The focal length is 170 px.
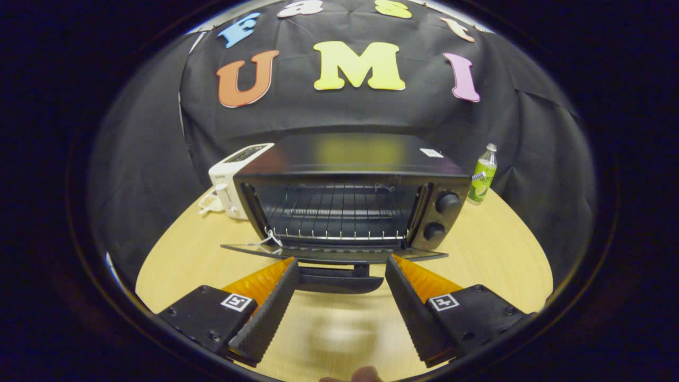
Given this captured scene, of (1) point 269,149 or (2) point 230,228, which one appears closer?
(1) point 269,149

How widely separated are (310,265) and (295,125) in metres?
0.527

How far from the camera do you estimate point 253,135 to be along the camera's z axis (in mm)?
564

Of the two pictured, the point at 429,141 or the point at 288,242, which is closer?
the point at 288,242

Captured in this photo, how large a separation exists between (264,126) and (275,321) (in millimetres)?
669

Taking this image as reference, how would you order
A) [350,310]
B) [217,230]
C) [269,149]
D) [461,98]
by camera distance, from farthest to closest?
[461,98] → [217,230] → [269,149] → [350,310]

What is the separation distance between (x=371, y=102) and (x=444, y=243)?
1.810 feet

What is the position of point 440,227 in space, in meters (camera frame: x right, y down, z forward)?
(0.145, 0.050, 0.230)

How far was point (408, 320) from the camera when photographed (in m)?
0.074

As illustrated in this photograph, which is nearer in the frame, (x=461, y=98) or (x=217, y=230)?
(x=217, y=230)

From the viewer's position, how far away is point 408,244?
266 millimetres

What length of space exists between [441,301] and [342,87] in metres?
0.672

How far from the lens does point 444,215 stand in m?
0.218

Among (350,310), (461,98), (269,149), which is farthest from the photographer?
(461,98)

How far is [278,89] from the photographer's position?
488mm

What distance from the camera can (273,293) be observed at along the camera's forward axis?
0.085 metres

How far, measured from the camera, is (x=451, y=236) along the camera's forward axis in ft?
1.027

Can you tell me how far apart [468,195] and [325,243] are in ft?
1.373

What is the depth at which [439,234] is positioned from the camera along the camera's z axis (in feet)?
0.755

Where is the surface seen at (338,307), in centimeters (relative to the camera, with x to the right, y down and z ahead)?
(-0.8, 18.6, 20.8)

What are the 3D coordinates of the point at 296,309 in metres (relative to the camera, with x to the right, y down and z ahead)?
(-0.071, 0.191, 0.203)

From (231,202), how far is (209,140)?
1.658ft

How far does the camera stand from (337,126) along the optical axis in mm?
560
